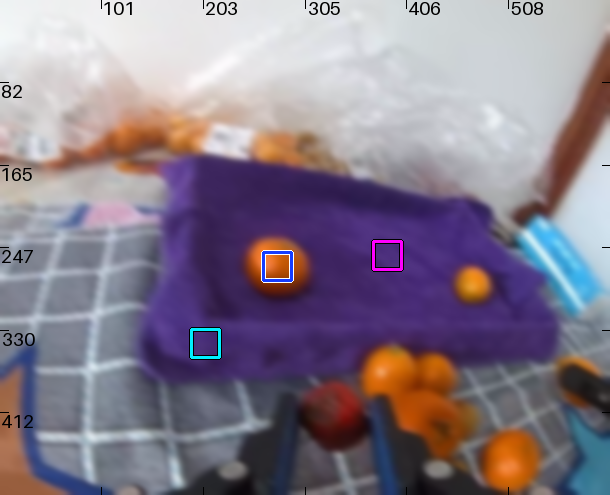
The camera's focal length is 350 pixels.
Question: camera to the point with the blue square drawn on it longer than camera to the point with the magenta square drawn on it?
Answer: No.

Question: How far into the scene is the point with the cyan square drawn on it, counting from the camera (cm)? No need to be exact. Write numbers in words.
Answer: Fifteen centimetres.

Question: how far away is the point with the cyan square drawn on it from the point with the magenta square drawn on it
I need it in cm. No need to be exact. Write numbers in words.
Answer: Twenty-one centimetres.

